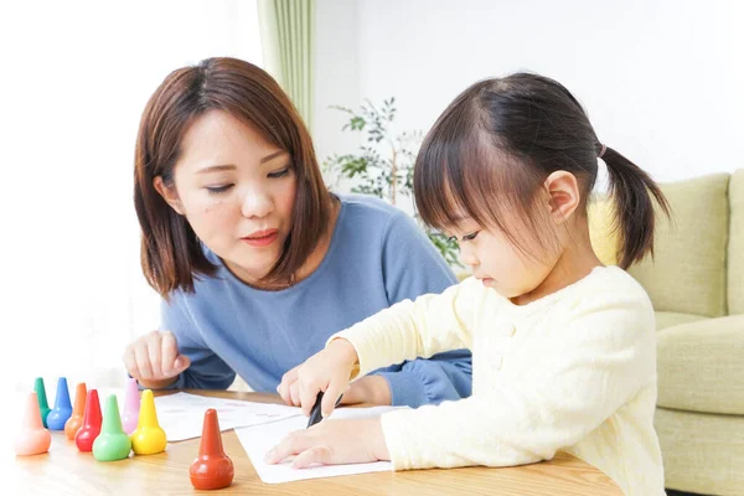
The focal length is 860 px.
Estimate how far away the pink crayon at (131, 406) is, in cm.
110.4
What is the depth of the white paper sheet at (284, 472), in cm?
97.9
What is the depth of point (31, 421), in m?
1.036
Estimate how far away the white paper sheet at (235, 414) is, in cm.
122.0
